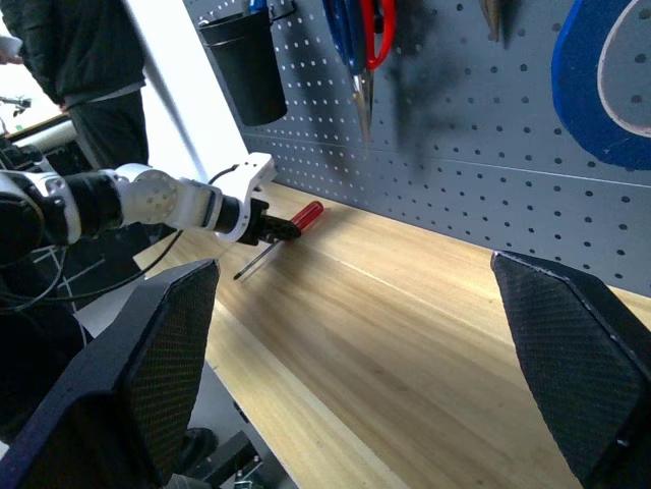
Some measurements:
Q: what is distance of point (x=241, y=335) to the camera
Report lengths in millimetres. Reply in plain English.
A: From the viewpoint of this photo, point (x=241, y=335) is 459 mm away.
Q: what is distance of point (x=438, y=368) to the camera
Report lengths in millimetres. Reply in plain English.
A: From the viewpoint of this photo, point (x=438, y=368) is 332 mm away.
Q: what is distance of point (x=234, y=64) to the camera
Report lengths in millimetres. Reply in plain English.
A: From the viewpoint of this photo, point (x=234, y=64) is 457 mm away.
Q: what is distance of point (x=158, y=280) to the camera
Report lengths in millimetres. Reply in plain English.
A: From the viewpoint of this photo, point (x=158, y=280) is 82 mm away.
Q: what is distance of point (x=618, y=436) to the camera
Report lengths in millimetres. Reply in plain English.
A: From the viewpoint of this photo, point (x=618, y=436) is 62 mm away.
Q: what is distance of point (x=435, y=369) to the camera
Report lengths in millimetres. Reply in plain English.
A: From the viewpoint of this photo, point (x=435, y=369) is 332 mm away.
